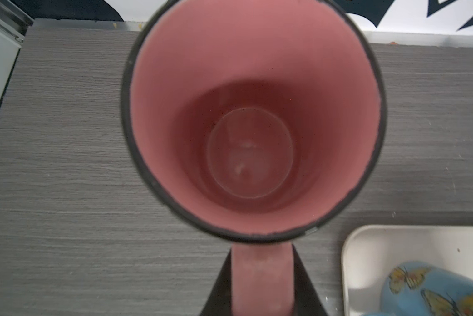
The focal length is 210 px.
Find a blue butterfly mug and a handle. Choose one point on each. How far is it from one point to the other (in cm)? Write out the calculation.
Blue butterfly mug: at (431, 300), depth ≈ 16.6 cm
Handle: at (260, 263), depth ≈ 6.3 cm
Gap in the image plane ≈ 16.0 cm
Depth gap = 16.6 − 6.3 = 10.3 cm
Total distance = √(gap in the image plane² + depth gap²) = √(16.0² + 10.3²) = 19.0 cm
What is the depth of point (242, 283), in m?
0.062
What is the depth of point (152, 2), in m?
0.271
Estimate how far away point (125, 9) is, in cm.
27.8
